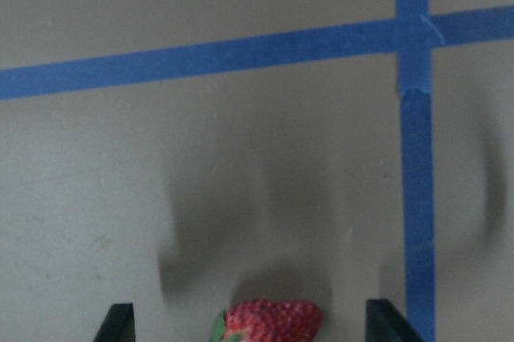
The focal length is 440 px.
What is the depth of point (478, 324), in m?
0.15
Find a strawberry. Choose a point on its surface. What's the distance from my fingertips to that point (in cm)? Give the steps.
Where the fingertips would meet: at (248, 316), depth ~ 16.0 cm
Strawberry: at (263, 338), depth ~ 13.7 cm
Ahead = object depth - fingertip depth = 13.7 - 16.0 = -2.3 cm
Right of the fingertips ~ 0.3 cm
Down from the fingertips ~ -0.2 cm
Total distance = sqrt(ahead**2 + right**2 + down**2) = sqrt((-2.3)**2 + 0.3**2 + (-0.2)**2) = 2.3 cm
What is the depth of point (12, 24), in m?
0.14
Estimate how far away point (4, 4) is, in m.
0.14
